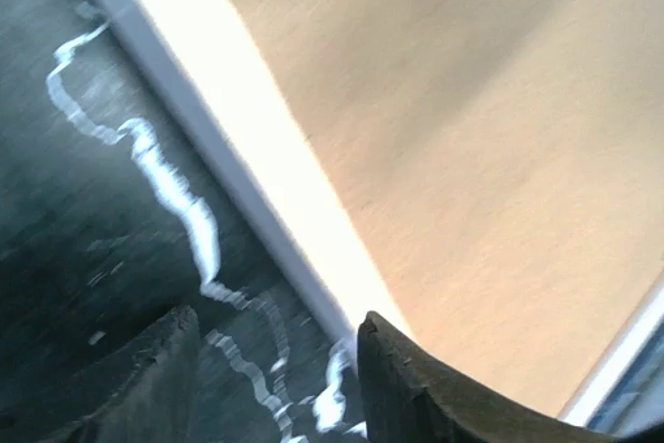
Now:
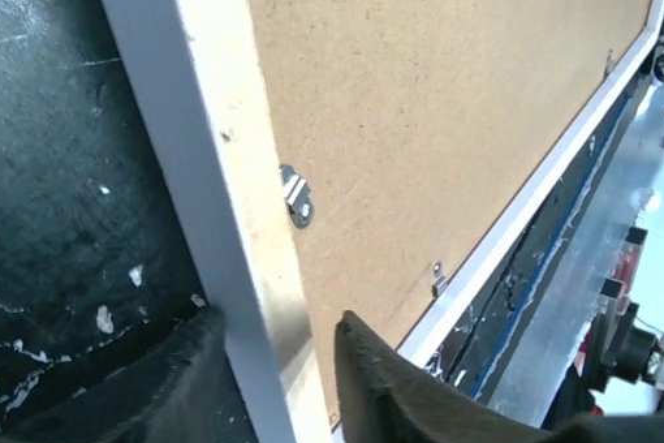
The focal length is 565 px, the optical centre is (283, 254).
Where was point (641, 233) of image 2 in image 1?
out of view
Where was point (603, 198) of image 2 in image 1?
out of view
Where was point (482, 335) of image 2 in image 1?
out of view
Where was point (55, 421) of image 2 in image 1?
on the gripper
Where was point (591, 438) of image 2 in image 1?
on the gripper
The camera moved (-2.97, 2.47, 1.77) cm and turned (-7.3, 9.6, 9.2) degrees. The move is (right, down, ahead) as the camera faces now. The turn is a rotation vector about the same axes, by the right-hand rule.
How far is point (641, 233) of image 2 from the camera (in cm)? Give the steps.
Same point in image 1: out of view, so can't triangulate
Depth ≈ 93.0 cm
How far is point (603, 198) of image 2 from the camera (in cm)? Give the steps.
Same point in image 1: out of view, so can't triangulate
Depth ≈ 59.9 cm
